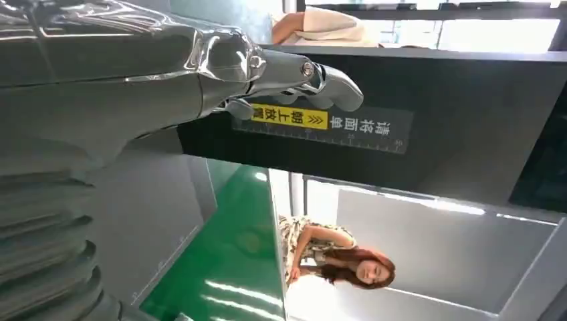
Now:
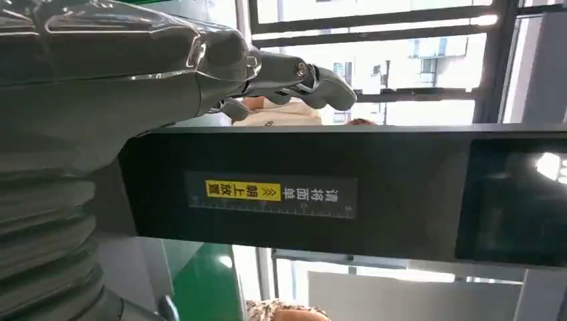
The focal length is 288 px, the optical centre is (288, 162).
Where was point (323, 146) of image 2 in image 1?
[381, 73]
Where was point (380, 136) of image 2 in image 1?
[447, 63]
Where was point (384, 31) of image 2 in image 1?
out of view
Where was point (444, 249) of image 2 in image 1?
[499, 193]
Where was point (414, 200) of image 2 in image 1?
[476, 140]
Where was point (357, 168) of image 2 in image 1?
[416, 100]
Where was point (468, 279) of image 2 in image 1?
[498, 215]
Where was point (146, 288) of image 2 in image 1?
[193, 201]
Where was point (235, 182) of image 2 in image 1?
[280, 108]
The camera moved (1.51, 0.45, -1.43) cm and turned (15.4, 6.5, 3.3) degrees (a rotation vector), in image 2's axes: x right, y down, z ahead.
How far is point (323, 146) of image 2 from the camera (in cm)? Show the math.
In image 1: (381, 73)
Lens distortion: small
Without the rotation = (381, 73) rotated by (-15.4, -6.5, -3.3) degrees = (340, 151)
Shift in x = 340 - 323 = 17 px
Pixels from centre = 340 - 288 = 52 px
Depth = (focal length * move right - pixels from centre * move ahead) / shift = (288 * 1.51 - 52 * (-1.43)) / 17 = (434.88 - (-74.36)) / 17 = 509.24 / 17 = 30.0 cm
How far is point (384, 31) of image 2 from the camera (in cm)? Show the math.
In image 1: out of view, so can't triangulate
Depth ≈ 241.0 cm
